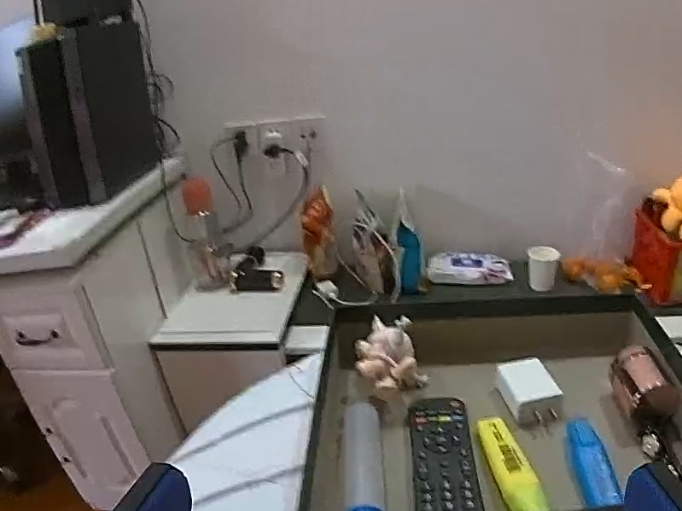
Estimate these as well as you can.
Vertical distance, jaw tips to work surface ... 18.8 cm.
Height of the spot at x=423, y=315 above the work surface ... 4.0 cm.
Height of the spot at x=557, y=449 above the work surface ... 0.0 cm.
